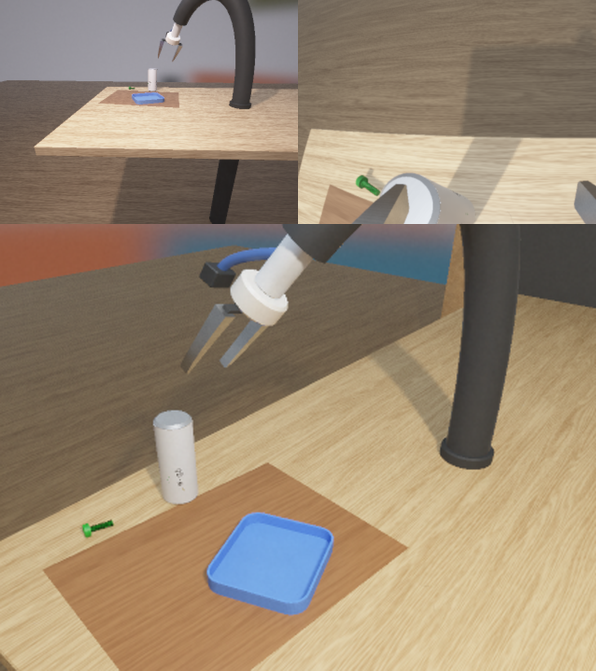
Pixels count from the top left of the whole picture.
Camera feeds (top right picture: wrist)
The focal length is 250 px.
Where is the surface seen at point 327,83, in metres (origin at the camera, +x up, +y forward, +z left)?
(0.194, 1.591, 0.836)

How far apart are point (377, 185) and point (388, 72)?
3.876 feet

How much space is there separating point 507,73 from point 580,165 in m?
0.971

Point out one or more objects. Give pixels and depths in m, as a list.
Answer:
- bolt (366,184): 0.328 m
- can (433,209): 0.166 m

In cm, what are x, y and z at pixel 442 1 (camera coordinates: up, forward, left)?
(76.4, 160.0, 4.6)

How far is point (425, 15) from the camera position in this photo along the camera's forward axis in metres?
1.575

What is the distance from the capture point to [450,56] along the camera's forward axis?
134.8cm

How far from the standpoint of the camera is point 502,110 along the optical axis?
3.645 ft

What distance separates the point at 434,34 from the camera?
146.3 centimetres

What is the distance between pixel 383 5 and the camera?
1806 millimetres

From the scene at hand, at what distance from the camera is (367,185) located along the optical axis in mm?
326

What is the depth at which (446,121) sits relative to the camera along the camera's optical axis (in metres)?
1.177

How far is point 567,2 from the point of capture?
128.2 cm
